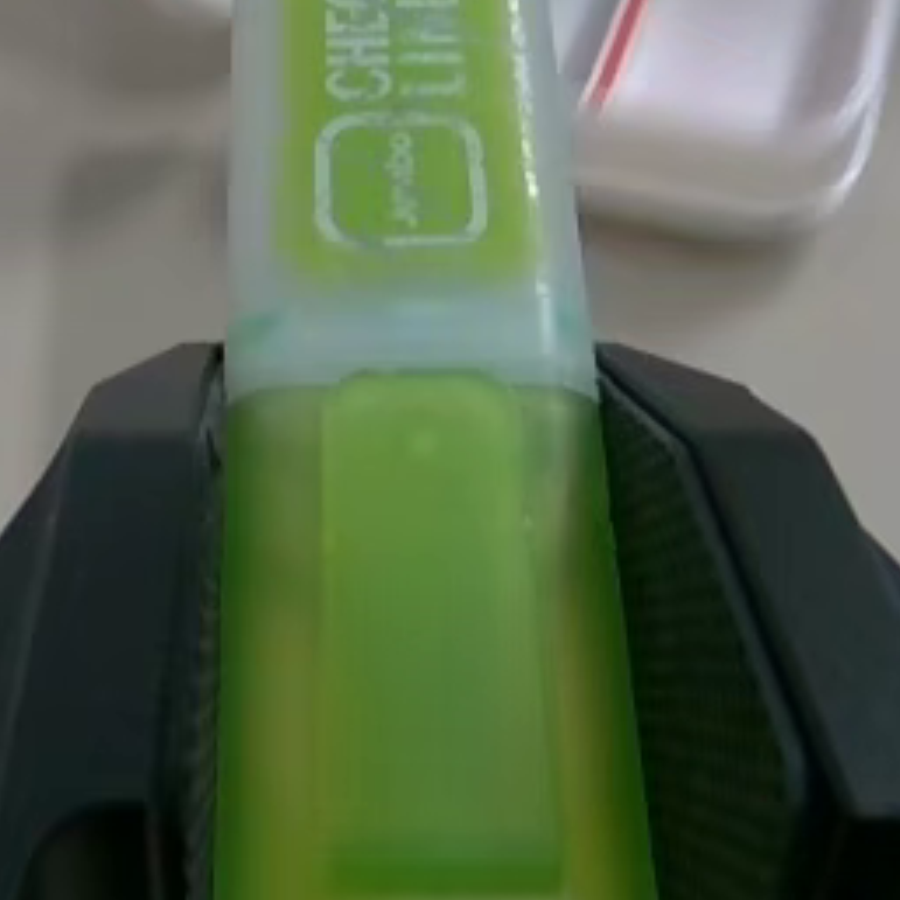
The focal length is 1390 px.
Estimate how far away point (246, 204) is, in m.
0.096
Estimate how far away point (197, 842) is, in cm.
6.5
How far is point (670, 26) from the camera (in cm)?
22.5
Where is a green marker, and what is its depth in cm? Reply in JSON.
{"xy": [432, 807], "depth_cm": 7.4}
